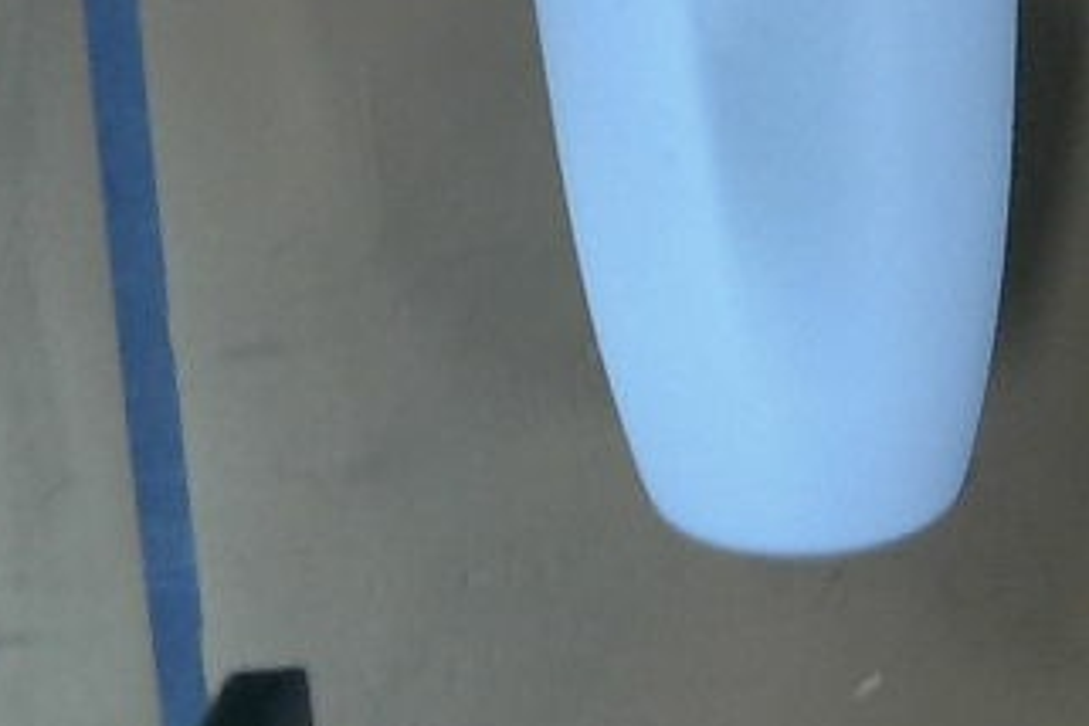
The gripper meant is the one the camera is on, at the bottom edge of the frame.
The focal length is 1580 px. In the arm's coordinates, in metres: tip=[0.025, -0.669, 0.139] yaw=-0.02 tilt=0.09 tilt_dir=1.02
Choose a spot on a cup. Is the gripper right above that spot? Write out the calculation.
Cup: at (781, 25)
Where the gripper would land: (723, 496)
Error right in the picture ≈ 0.009 m
Error up in the picture ≈ 0.071 m
Picture right, in the arm's axes = (cos(yaw), sin(yaw)) = (cos(-0.02), sin(-0.02)) = (1.000, -0.020)
Picture up, in the arm's axes = (-sin(yaw), cos(yaw)) = (0.020, 1.000)
Move = error right · picture right + error up · picture up = 0.009 · (1.000, -0.020) + 0.071 · (0.020, 1.000) = (0.010, 0.071) m
Goal = tip + move = (0.025, -0.669) + (0.010, 0.071) = (0.035, -0.598) m
Distance to move = √(0.010² + 0.071²) = 0.072 m
Lined up (within 0.02 m)? 0.072 ≥ 0.02, so no
